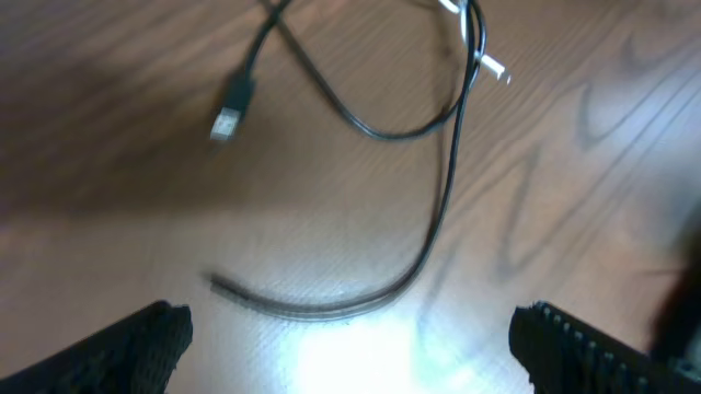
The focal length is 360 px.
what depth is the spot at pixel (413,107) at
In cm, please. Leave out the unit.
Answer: 26.0
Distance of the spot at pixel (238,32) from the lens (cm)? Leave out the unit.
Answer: 22.6
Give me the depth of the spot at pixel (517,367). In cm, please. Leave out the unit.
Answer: 27.1
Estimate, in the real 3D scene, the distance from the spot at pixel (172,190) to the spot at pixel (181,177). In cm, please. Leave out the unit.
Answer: 0.9
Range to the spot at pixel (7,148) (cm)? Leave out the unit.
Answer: 18.6
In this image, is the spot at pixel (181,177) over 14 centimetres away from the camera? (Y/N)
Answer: Y
